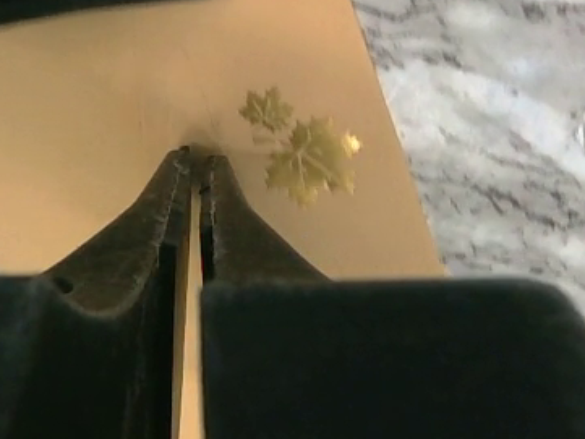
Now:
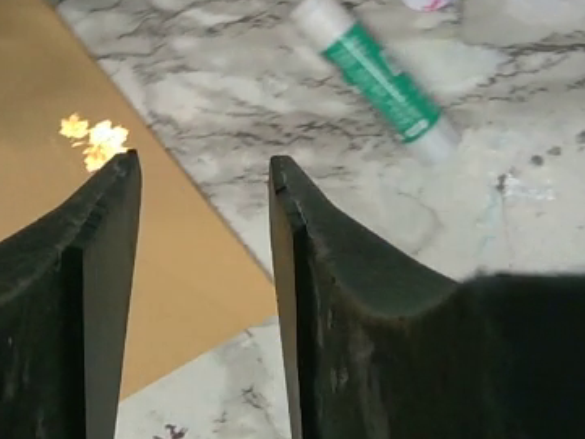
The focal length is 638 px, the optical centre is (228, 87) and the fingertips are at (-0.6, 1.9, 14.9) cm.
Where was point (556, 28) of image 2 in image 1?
out of view
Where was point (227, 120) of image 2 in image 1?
[484, 165]
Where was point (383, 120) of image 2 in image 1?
out of view
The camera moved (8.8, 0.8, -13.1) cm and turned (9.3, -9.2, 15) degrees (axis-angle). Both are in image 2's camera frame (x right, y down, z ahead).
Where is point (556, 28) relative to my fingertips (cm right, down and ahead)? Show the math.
In image 1: out of view, so can't triangulate
Estimated depth ~ 23.5 cm
Right of the camera = (x - centre x) * depth / focal length = (556 - 228) * 23.5 / 638 = 12.1 cm
Down from the camera = (y - centre y) * depth / focal length = (28 - 87) * 23.5 / 638 = -2.2 cm
Offset = (right, down, depth) - fingertips = (12.1, -2.2, 23.5) - (-0.6, 1.9, 14.9) = (12.7, -4.1, 8.6) cm
If I closed now, would that point be between the fingertips? no
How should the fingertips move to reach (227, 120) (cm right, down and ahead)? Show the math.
In image 1: (484, 165)
Lens distortion: small
Corrected for the turn = (484, 165) rotated by (-9.3, 9.2, -15) degrees = (648, 191)
Disparity in x = 648 - 227 = 421 px
Pixels from centre = 648 - 228 = 420 px
Depth = (focal length * move right - pixels from centre * move ahead) / disparity = (638 * 8.8 - 420 * (-13.1)) / 421 = (5614.4 - (-5502)) / 421 = 11116.4 / 421 = 26.4 cm
Right of the camera = (x - centre x) * depth / focal length = (227 - 228) * 26.4 / 638 = 0.0 cm
Down from the camera = (y - centre y) * depth / focal length = (120 - 87) * 26.4 / 638 = 1.4 cm
Offset = (right, down, depth) - fingertips = (0.0, 1.4, 26.4) - (-0.6, 1.9, 14.9) = (0.6, -0.5, 11.5) cm
If I closed now, would that point be between the fingertips? no
